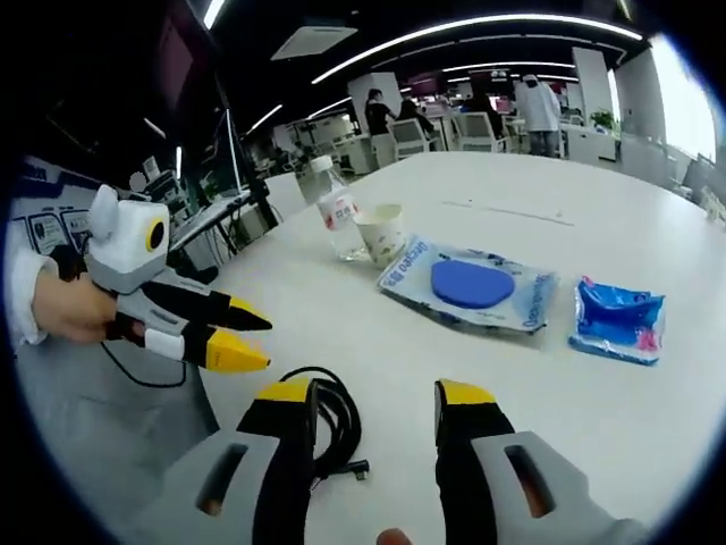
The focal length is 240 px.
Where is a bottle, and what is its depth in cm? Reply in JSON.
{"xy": [336, 204], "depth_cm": 34.7}
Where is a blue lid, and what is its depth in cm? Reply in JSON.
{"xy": [465, 284], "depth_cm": 27.1}
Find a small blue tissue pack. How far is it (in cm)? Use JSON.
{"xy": [513, 300], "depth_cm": 23.7}
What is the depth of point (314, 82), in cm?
412.8
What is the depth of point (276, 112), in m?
4.437
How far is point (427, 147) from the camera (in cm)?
263.4
